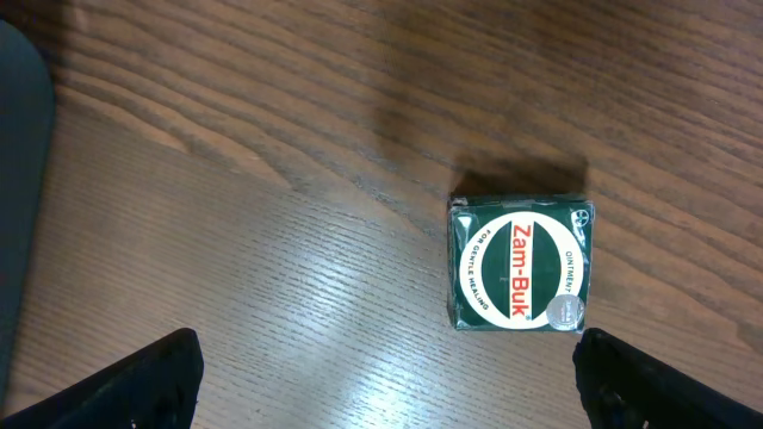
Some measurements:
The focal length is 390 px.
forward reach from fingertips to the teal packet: 8.1 cm.
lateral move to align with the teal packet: Right: 6.2 cm.
